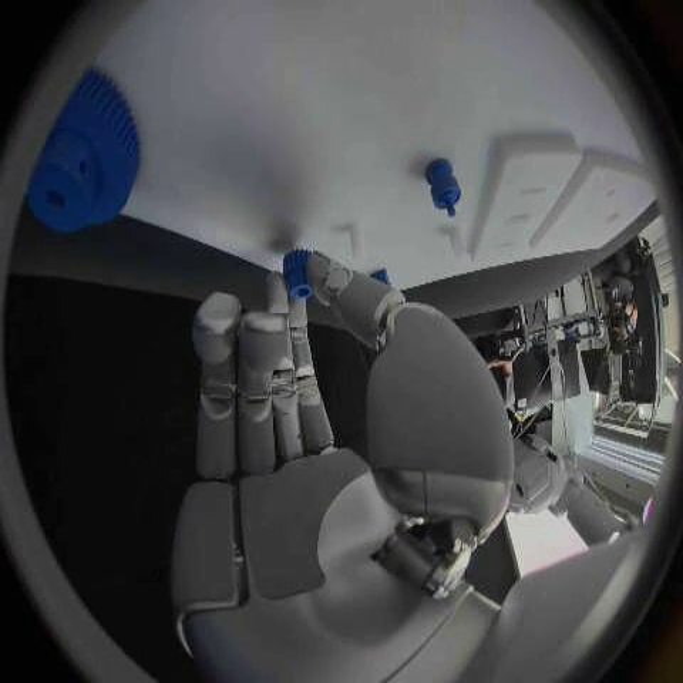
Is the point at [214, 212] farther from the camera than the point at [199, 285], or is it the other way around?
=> the point at [199, 285]
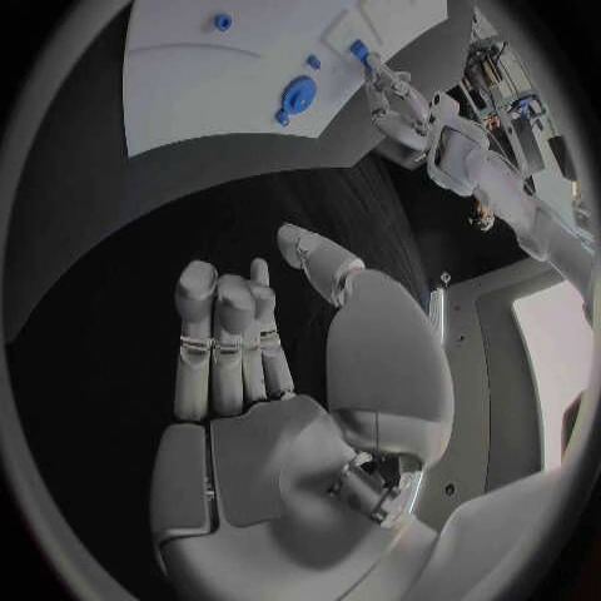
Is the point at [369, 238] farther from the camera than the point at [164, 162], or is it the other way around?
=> the point at [369, 238]
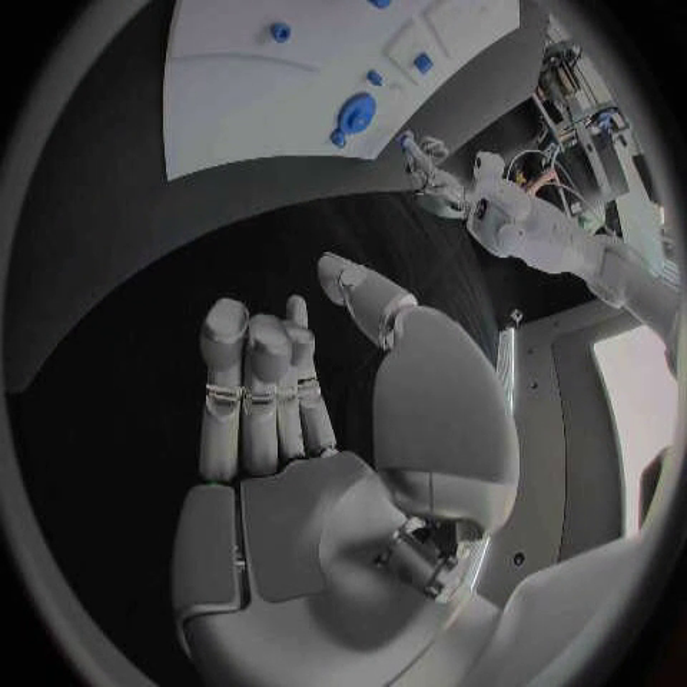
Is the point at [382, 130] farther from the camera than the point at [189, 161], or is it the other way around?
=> the point at [382, 130]
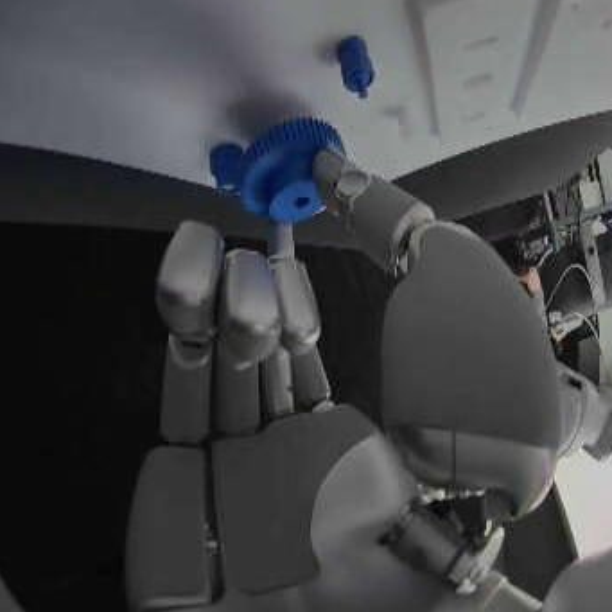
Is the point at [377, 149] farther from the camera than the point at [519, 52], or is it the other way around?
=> the point at [377, 149]
